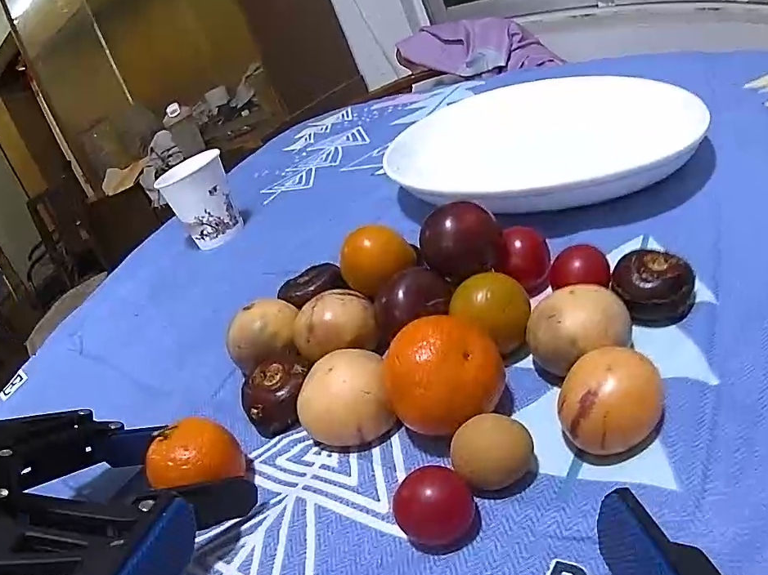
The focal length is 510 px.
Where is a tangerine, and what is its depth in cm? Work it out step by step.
Position in the image: (442, 366)
Endpoints: (391, 403), (492, 340)
Span in the image = sqrt((492 - 391)^2 + (403 - 340)^2) = 119 px
Physical span ≈ 4.6 cm
Depth = focal length * physical span / span in the image = 510 * 4.6 / 119 = 19.7 cm
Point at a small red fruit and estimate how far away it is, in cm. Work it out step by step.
Position in the image: (433, 505)
Endpoints: (409, 475), (461, 540)
Span in the image = sqrt((461 - 409)^2 + (540 - 475)^2) = 83 px
Physical span ≈ 2.8 cm
Depth = focal length * physical span / span in the image = 510 * 2.8 / 83 = 17.2 cm
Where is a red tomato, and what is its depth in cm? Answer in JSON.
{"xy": [583, 263], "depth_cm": 22.0}
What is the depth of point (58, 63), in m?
1.386
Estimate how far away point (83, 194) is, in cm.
171.2
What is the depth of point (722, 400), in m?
0.168
